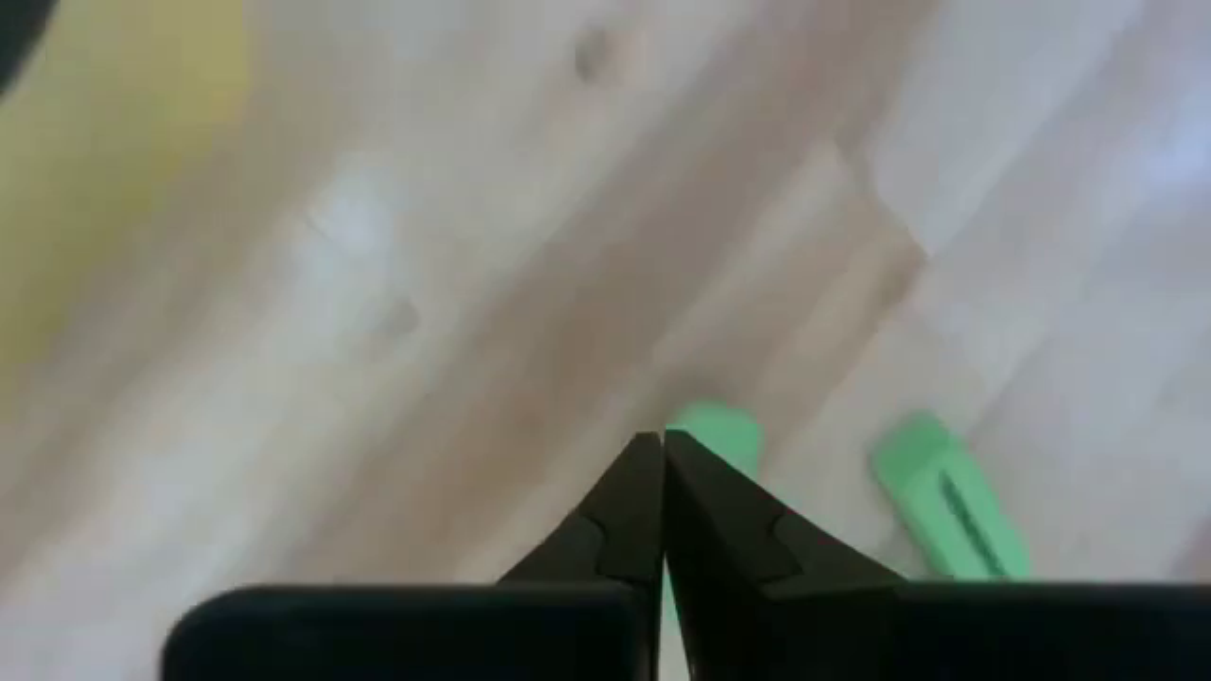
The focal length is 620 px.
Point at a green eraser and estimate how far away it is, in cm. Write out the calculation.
Pixel: (928, 471)
Edges: (911, 531), (987, 484)
Span in the image = sqrt((987 - 911)^2 + (531 - 484)^2) = 89 px
Real span ≈ 2.5 cm
Depth = focal length * real span / span in the image = 620 * 2.5 / 89 = 17.4 cm
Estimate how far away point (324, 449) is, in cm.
13.8
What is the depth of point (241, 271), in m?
0.13
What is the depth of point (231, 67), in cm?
12.7
